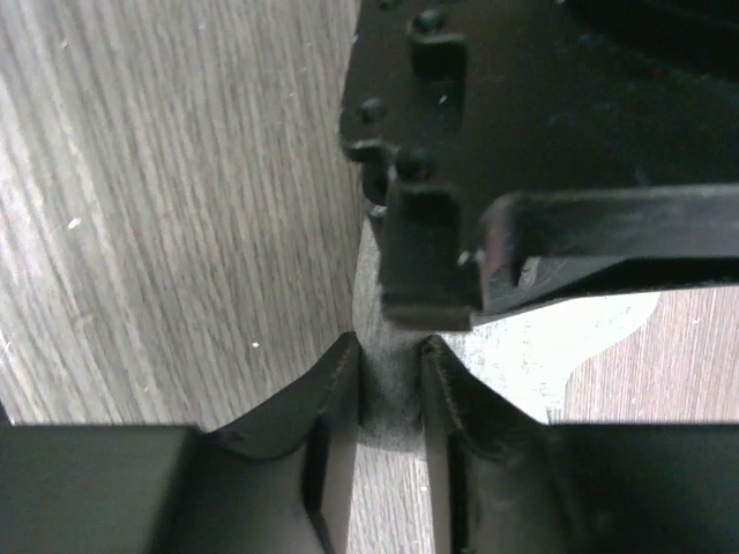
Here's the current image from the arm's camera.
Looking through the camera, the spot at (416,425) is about 5.7 inches away.
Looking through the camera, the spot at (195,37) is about 4.5 inches away.
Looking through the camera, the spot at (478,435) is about 2.8 inches away.
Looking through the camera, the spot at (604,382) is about 8.6 inches away.
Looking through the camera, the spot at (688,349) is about 9.6 inches away.
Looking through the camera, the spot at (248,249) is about 5.2 inches away.
